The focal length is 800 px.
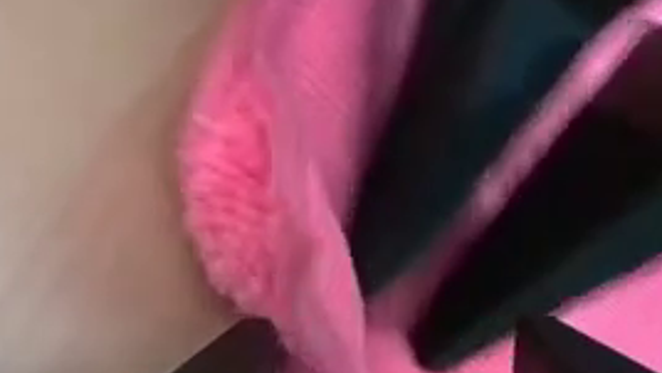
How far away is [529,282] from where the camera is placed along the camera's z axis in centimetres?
11.8

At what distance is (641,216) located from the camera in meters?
0.112

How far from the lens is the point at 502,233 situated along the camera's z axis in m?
0.122

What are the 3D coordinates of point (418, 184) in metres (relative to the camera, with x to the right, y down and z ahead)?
(0.012, 0.000, 0.113)

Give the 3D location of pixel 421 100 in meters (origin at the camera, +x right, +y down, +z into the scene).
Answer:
(0.013, -0.012, 0.114)

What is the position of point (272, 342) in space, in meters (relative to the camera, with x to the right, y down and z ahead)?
(-0.007, 0.019, 0.098)

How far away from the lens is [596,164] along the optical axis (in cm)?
11.7

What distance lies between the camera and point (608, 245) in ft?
0.375

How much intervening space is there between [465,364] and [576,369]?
4.1 centimetres

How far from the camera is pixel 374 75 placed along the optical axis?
0.404 feet

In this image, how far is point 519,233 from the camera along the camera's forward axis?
120 mm

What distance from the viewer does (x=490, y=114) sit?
110 mm

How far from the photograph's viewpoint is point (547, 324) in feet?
0.330
